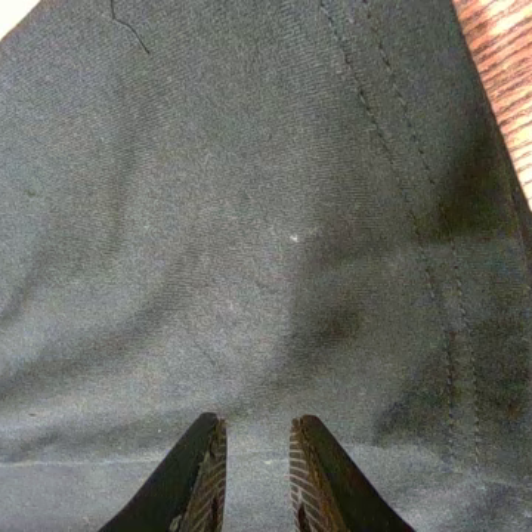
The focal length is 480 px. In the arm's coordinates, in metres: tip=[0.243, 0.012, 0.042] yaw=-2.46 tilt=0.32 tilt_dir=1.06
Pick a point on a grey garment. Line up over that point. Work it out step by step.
Grey garment: at (192, 222)
Where the gripper would land: (309, 298)
Error right in the picture ≈ -0.035 m
Error up in the picture ≈ 0.018 m
Picture right, in the arm's axes = (cos(yaw), sin(yaw)) = (cos(-2.46), sin(-2.46)) = (-0.777, -0.630)
Picture up, in the arm's axes = (-sin(yaw), cos(yaw)) = (0.630, -0.777)
Move = error right × picture right + error up × picture up = -0.035 × (-0.777, -0.630) + 0.018 × (0.630, -0.777) = (0.039, 0.008) m
New position = tip + move = (0.243, 0.012) + (0.039, 0.008) = (0.282, 0.020) m
Distance to move = √(0.039² + 0.008²) = 0.040 m
Lined up before the move (within 0.02 m)? 0.040 ≥ 0.02, so no
